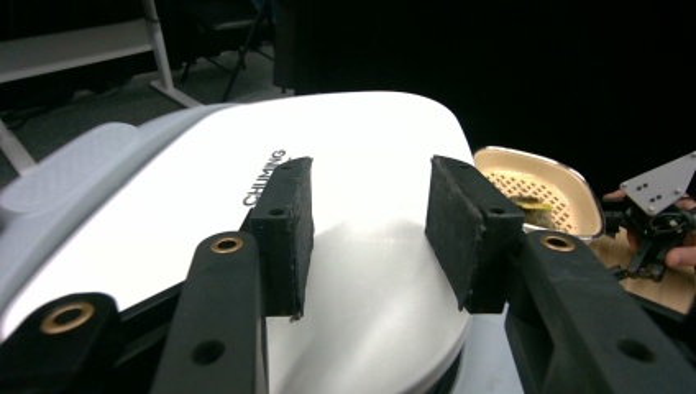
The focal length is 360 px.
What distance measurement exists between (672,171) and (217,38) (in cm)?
232.4

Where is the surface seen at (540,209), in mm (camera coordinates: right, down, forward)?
(210, 13, 387)

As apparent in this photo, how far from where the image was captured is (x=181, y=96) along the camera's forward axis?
196.2 cm

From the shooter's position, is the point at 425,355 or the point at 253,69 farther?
the point at 253,69

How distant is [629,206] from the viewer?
465 mm

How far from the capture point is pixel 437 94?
1.291 meters

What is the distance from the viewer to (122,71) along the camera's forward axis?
198.6 cm

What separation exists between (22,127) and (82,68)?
41.5 cm

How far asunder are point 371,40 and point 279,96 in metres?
0.810

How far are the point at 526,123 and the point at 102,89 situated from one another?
6.945ft

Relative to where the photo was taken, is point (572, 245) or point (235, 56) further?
point (235, 56)

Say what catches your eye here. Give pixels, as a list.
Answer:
- lid (361, 140)

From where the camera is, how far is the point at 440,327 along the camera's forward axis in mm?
102

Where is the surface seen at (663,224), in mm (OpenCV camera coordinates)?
(375, 32, 419)

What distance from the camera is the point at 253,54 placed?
2.475m

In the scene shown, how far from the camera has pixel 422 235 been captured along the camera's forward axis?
0.427ft

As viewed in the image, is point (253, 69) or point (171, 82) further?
point (253, 69)

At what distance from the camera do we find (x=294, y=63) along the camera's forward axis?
163.4 cm
